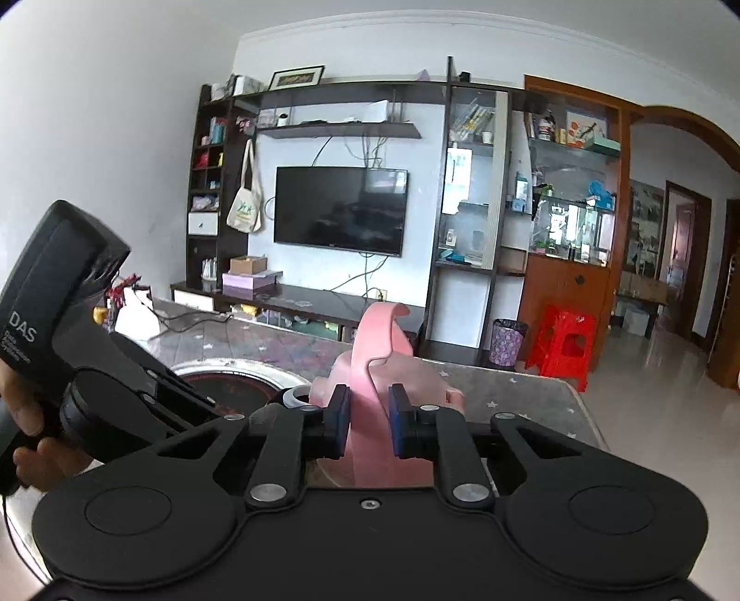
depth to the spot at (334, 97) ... 2.28 m.
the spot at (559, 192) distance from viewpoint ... 2.41 m.
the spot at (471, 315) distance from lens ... 2.48 m.
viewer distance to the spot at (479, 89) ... 1.97 m.
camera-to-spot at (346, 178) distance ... 2.51 m.
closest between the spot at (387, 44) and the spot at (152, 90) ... The spot at (152, 90).
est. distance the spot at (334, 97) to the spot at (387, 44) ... 0.66 m.
